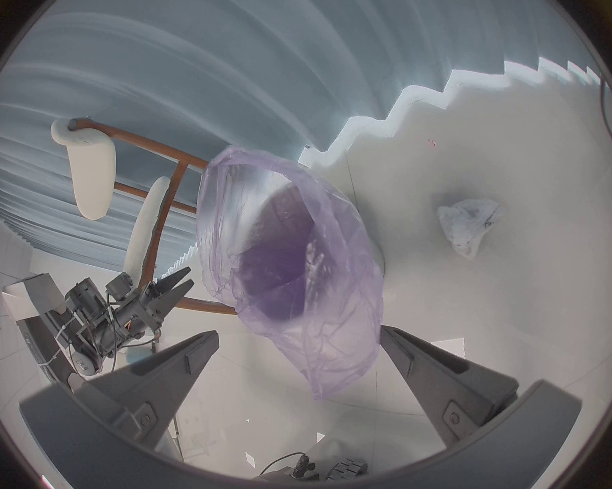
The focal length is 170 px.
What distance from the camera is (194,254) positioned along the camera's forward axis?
4.425 feet

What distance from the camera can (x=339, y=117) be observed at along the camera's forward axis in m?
0.489

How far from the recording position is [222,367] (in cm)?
59.3

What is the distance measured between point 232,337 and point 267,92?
821mm

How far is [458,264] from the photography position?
27.1 cm

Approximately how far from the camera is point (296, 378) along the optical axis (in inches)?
15.63

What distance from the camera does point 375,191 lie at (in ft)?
1.442

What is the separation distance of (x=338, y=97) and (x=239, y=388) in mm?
1046

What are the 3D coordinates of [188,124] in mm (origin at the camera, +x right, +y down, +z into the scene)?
(-346, -362, 392)

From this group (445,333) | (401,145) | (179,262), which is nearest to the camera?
(445,333)

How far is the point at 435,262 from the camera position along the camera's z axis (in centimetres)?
30.6

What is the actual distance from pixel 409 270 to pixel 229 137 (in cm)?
62.4

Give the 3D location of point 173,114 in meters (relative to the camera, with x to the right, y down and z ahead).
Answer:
(-0.371, -0.373, 0.344)

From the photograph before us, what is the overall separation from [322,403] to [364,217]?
19.28 inches

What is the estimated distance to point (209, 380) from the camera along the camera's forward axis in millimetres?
640

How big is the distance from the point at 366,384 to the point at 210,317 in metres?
0.764

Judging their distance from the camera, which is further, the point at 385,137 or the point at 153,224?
the point at 385,137

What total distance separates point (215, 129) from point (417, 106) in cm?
60.8

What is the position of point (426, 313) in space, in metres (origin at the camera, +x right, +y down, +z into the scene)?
(0.238, 0.135, 0.289)

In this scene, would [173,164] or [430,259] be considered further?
[173,164]

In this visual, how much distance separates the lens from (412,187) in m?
0.372

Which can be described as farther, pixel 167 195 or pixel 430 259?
pixel 167 195

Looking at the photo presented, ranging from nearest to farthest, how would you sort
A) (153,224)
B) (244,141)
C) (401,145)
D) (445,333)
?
(445,333)
(153,224)
(401,145)
(244,141)
